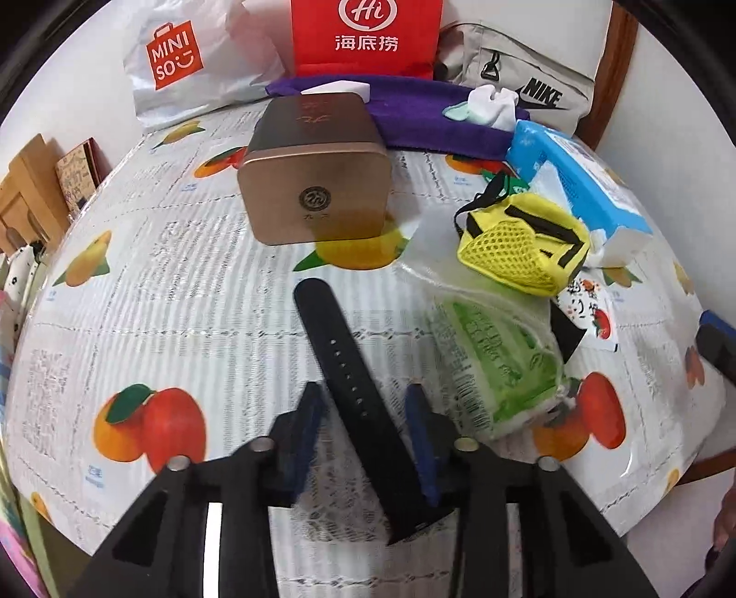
Q: Can you see whether the spot at pixel (594, 246) or the spot at pixel (424, 165) is farther from the camera?
A: the spot at pixel (424, 165)
Q: Can you see whether the spot at pixel (581, 224) or the spot at pixel (359, 469) is farther from the camera?
A: the spot at pixel (581, 224)
Q: Can you see whether the spot at pixel (165, 261) or the spot at pixel (290, 443) is farther from the camera?
A: the spot at pixel (165, 261)
Q: Tell me the distance from the viewpoint to the spot at pixel (500, 347).
A: 0.110 m
Q: Kindly provide the distance between the spot at pixel (359, 469) and the spot at pixel (165, 261).
A: 0.179 m
